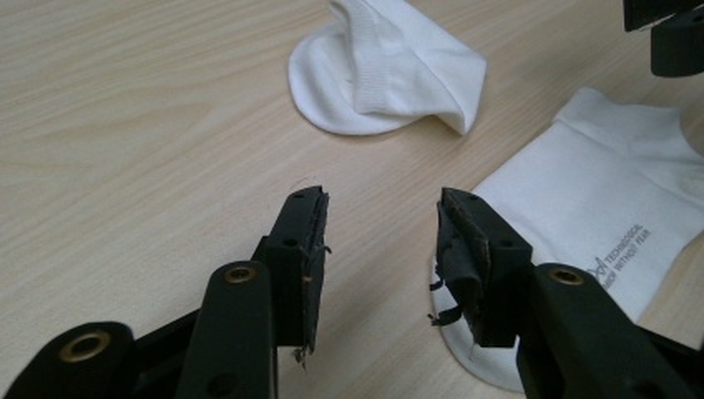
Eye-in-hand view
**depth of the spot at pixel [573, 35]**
Close to 24.5 cm.

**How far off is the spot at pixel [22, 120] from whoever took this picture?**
The depth is 15.1 cm.

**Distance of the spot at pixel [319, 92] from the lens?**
I'd say 17.2 cm.

